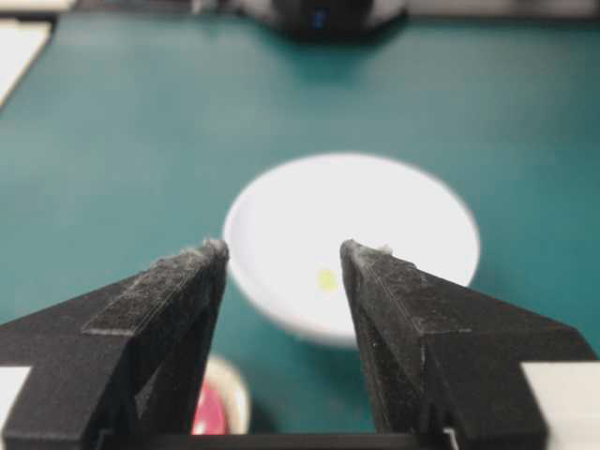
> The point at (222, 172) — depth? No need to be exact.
55 centimetres
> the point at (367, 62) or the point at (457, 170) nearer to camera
the point at (457, 170)
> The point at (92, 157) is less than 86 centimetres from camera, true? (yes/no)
yes
